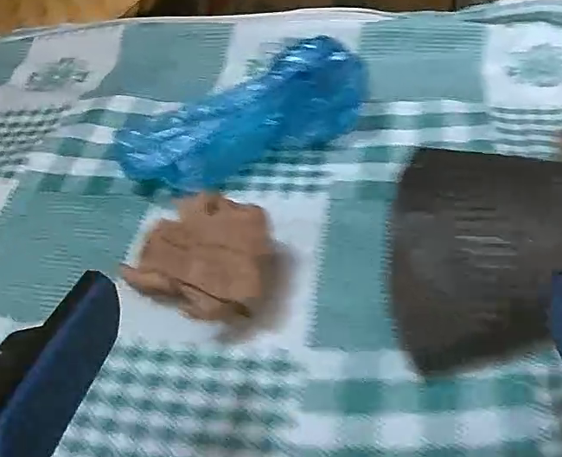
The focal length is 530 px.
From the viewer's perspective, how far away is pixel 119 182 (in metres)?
0.25

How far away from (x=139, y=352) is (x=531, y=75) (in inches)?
10.37

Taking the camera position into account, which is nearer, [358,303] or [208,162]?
[358,303]

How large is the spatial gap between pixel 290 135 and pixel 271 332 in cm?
9.6

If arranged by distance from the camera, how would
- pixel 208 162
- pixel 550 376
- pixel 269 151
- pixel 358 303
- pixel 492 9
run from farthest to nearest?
pixel 492 9
pixel 269 151
pixel 208 162
pixel 358 303
pixel 550 376

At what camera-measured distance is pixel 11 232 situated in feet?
0.77

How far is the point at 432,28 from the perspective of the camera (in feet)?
1.02

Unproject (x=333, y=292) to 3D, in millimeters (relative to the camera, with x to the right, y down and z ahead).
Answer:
(19, 25, 202)

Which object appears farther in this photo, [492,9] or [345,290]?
[492,9]

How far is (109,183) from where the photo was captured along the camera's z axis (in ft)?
0.83

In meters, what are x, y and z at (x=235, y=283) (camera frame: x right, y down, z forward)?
(-0.015, 0.018, 0.172)

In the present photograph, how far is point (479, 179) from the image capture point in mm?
167

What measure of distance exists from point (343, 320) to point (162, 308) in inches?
2.70

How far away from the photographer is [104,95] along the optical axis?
1.005 feet

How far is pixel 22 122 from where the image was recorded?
0.966 feet

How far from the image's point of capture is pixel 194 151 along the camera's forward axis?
223 mm

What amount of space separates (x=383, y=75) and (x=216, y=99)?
0.11 m

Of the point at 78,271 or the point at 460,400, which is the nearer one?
the point at 460,400

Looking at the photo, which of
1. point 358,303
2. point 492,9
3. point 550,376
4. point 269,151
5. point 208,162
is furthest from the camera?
point 492,9

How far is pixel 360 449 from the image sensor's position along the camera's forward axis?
6.23 inches

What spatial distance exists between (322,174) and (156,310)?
10.0 centimetres

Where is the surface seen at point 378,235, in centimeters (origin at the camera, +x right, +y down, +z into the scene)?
(4.0, 0.3, 21.9)

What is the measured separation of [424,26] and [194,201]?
8.24 inches
